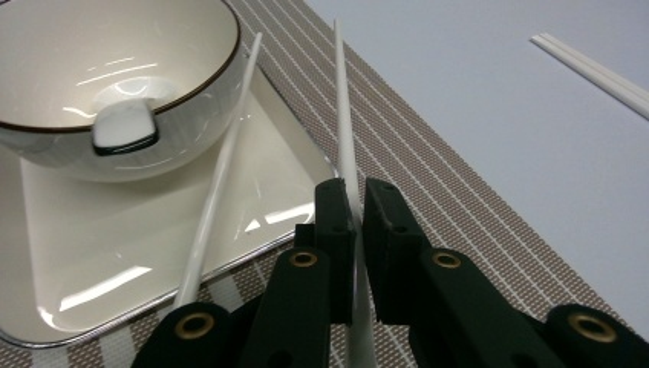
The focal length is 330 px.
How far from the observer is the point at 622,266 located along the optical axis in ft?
0.571

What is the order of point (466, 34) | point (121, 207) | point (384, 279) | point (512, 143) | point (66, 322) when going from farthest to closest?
1. point (466, 34)
2. point (512, 143)
3. point (121, 207)
4. point (66, 322)
5. point (384, 279)

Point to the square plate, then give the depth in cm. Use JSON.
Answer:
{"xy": [138, 253], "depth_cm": 15.5}

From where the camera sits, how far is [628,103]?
9.83 inches

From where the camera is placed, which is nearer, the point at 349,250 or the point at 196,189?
the point at 349,250

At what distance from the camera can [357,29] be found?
28.3 centimetres

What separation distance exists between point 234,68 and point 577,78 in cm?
27.4

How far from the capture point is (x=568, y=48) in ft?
0.937

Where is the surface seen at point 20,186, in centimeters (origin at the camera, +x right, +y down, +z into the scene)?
(-15.7, 0.1, 17.0)

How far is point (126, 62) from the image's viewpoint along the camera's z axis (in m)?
0.190

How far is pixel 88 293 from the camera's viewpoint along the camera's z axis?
144mm

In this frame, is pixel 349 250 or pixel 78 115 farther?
pixel 78 115

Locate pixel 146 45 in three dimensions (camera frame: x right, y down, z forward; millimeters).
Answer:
(-102, -80, 189)

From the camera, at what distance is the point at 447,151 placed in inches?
8.26

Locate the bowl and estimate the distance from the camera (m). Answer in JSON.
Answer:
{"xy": [115, 85], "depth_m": 0.189}

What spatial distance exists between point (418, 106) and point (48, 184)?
22.6 cm

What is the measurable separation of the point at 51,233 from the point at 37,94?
0.068 metres

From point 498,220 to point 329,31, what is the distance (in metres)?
0.199

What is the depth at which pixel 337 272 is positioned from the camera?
77mm
